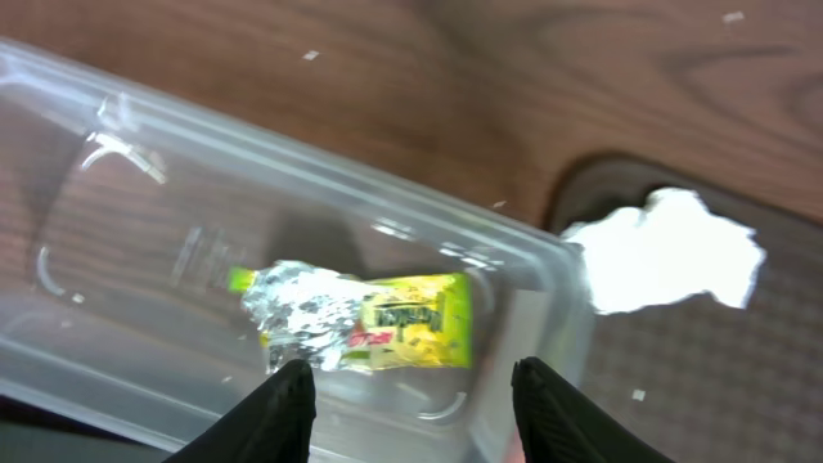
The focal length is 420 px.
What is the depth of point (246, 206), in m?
0.271
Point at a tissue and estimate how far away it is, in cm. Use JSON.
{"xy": [666, 251], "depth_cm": 26.4}
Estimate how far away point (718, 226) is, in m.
0.270
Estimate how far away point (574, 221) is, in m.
0.281
